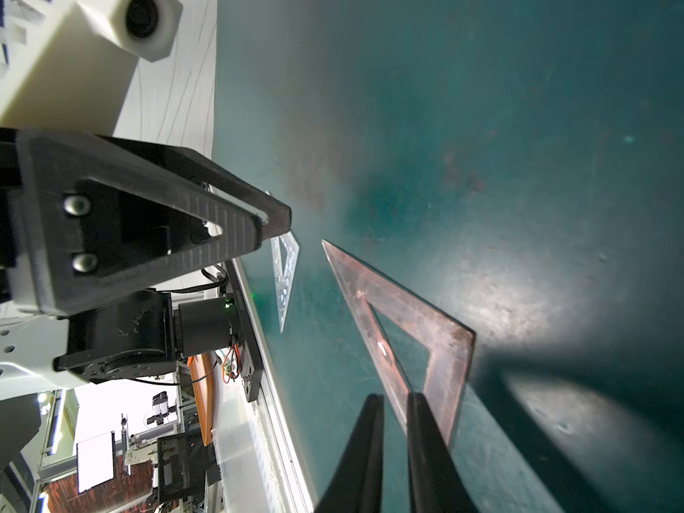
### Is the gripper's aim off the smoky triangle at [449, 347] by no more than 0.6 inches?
no

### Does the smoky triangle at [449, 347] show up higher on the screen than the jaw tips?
yes

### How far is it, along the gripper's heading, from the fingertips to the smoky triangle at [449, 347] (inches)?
1.0 inches

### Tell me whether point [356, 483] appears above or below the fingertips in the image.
below

